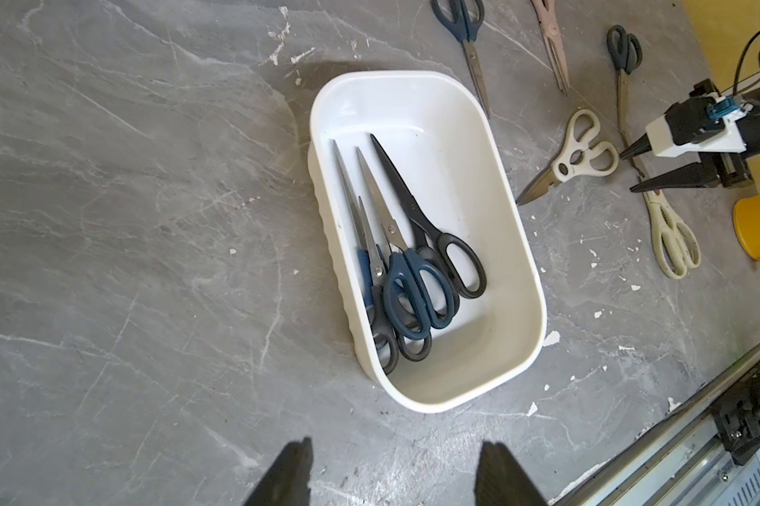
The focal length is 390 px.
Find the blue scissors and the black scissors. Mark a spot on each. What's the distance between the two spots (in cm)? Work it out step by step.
Blue scissors: at (462, 24), depth ≈ 44.5 cm
Black scissors: at (439, 240), depth ≈ 36.2 cm
Difference in the image plane ≈ 23.4 cm
Depth difference = 44.5 - 36.2 = 8.3 cm
Total distance = sqrt(difference in the image plane^2 + depth difference^2) = sqrt(23.4^2 + 8.3^2) = 24.8 cm
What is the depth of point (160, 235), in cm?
28.0
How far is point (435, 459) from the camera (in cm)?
32.4
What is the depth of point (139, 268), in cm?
27.0
